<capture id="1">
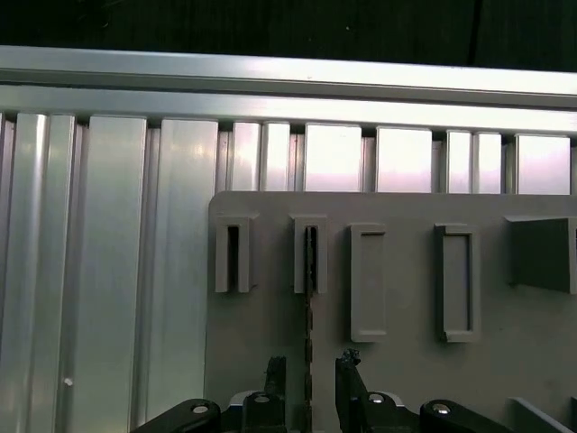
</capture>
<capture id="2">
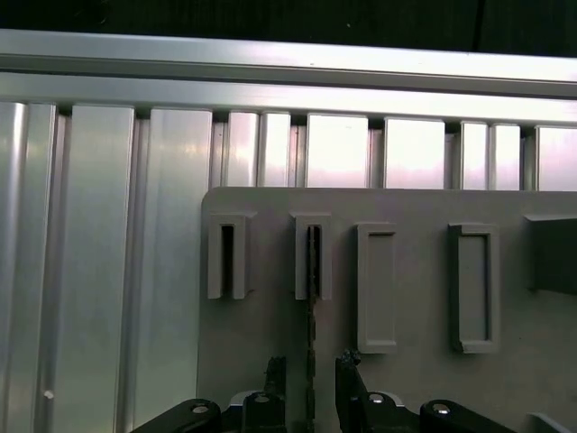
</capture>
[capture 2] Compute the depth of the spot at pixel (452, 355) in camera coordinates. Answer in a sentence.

It's 170mm away.

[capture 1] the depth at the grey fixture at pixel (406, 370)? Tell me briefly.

186mm, roughly.

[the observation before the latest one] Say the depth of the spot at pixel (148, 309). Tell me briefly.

About 192mm from the camera.

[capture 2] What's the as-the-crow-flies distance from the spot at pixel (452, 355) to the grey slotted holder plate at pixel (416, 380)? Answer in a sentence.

My estimate is 21mm.

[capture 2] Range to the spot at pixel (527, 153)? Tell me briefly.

Roughly 184mm.

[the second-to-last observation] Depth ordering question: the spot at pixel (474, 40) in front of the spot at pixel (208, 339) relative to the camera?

no

